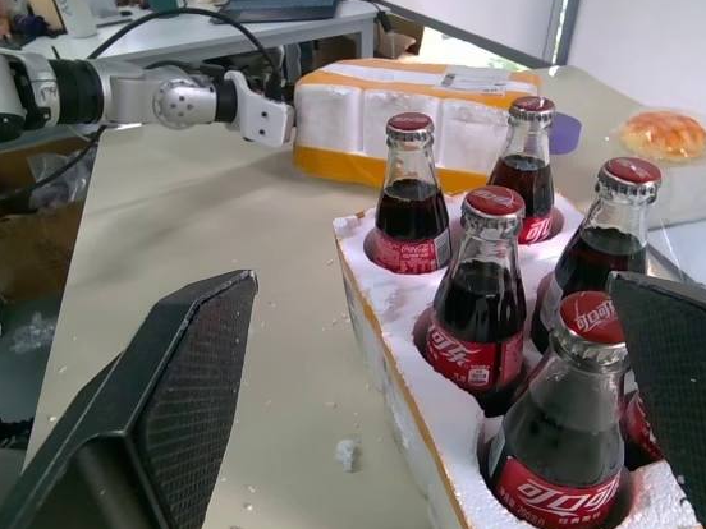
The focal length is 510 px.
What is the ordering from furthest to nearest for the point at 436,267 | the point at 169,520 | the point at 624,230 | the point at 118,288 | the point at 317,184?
1. the point at 317,184
2. the point at 118,288
3. the point at 436,267
4. the point at 624,230
5. the point at 169,520

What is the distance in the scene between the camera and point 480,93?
0.505 metres

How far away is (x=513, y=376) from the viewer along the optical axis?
0.270 m

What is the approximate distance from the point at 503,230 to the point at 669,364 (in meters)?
0.144

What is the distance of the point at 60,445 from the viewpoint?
5.5 centimetres

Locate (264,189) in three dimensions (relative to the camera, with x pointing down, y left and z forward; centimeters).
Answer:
(-8.8, 10.3, 59.0)

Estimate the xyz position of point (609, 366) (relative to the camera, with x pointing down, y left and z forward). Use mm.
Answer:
(33, -83, 163)

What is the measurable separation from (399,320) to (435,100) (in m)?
0.291

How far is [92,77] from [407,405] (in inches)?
16.03

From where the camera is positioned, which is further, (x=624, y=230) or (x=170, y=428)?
(x=624, y=230)

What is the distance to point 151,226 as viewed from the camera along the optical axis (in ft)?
1.795

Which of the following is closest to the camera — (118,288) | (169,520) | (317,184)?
(169,520)

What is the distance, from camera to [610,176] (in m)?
0.240

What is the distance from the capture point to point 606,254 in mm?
256

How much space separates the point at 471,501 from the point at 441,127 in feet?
1.261

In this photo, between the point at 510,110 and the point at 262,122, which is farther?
the point at 262,122

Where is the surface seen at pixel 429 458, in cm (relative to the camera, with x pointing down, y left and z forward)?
(9.1, -3.6, 23.8)

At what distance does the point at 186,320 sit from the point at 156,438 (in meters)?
0.017

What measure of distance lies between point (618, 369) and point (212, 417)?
5.54 inches

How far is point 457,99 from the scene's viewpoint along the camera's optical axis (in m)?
0.496

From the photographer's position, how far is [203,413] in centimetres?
7.4

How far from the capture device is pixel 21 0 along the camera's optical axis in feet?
4.548
